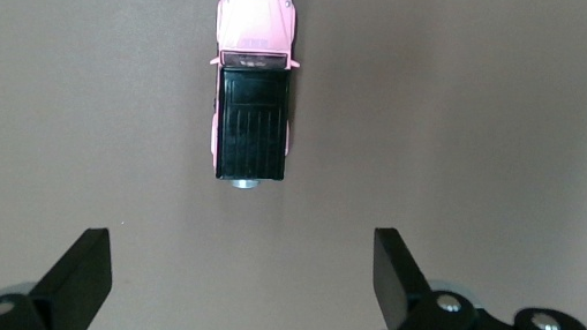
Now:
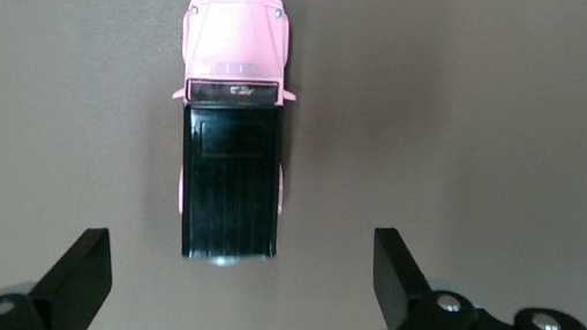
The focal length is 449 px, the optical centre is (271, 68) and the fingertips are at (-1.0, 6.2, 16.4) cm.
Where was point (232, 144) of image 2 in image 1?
[254, 96]
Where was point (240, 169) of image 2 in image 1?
[259, 115]
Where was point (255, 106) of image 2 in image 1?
[270, 70]
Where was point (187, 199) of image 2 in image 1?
[220, 135]
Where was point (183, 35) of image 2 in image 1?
[217, 18]
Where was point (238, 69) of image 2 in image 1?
[257, 44]
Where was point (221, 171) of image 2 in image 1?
[246, 116]
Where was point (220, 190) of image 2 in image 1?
[245, 130]
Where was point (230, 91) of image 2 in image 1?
[252, 60]
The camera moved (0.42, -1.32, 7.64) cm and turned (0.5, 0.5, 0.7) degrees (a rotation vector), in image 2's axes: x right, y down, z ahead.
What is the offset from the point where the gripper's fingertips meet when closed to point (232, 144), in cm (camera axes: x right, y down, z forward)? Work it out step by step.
Match in image 1: (254, 96)
Lens distortion: small
Without the rotation = (254, 96) rotated by (-0.5, -0.5, -0.7) degrees = (250, 100)
Shift in y = 100 - 144 = -44 px
Pixels from centre = 100 - 68 = 32 px
Depth = (focal length · move down - pixels from centre · move ahead) / shift = (449 · (-1.32) - 32 · 7.64) / (-44) = (-592.68 - 244.48) / (-44) = -837.16 / (-44) = 19.0 cm
Right of the camera = (x - centre x) · depth / focal length = (232 - 271) · 19.0 / 449 = -1.7 cm
Down from the camera = (y - centre y) · depth / focal length = (144 - 68) · 19.0 / 449 = 3.2 cm
From the fingertips = (right, down, depth) - fingertips = (-1.7, 3.2, 19.0) - (-1.0, 6.2, 16.4) = (-0.7, -3.0, 2.6) cm
Would the fingertips close on that exact spot? no
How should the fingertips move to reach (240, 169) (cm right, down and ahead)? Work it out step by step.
Match in image 1: (259, 115)
Lens distortion: small
Without the rotation = (259, 115) rotated by (-0.5, -0.5, -0.7) degrees = (256, 119)
Shift in y = 119 - 169 = -50 px
Pixels from centre = 119 - 68 = 51 px
Depth = (focal length · move down - pixels from centre · move ahead) / shift = (449 · (-1.32) - 51 · 7.64) / (-50) = (-592.68 - 389.64) / (-50) = -982.32 / (-50) = 19.6 cm
Right of the camera = (x - centre x) · depth / focal length = (240 - 271) · 19.6 / 449 = -1.4 cm
Down from the camera = (y - centre y) · depth / focal length = (169 - 68) · 19.6 / 449 = 4.4 cm
From the fingertips = (right, down, depth) - fingertips = (-1.4, 4.4, 19.6) - (-1.0, 6.2, 16.4) = (-0.4, -1.8, 3.2) cm
Would the fingertips close on that exact spot? no
